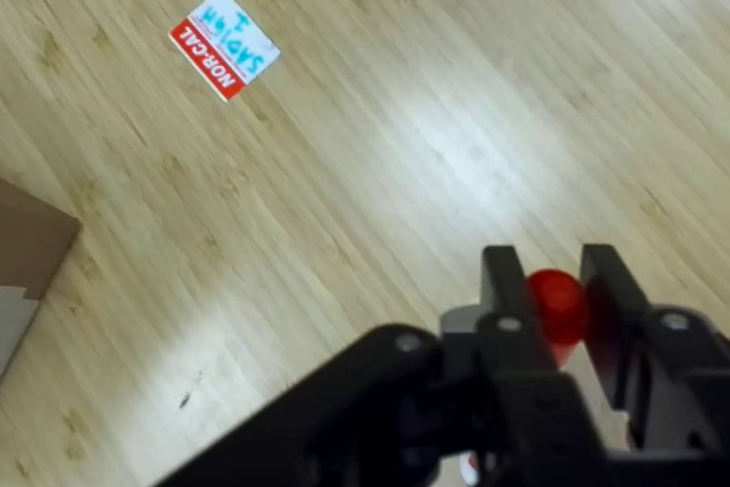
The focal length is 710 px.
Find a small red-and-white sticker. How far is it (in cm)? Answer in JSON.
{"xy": [229, 51], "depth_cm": 36.0}
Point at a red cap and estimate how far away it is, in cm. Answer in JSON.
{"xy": [557, 291], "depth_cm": 15.8}
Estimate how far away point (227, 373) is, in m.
0.33
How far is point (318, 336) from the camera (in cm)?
33.0
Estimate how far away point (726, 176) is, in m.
0.32
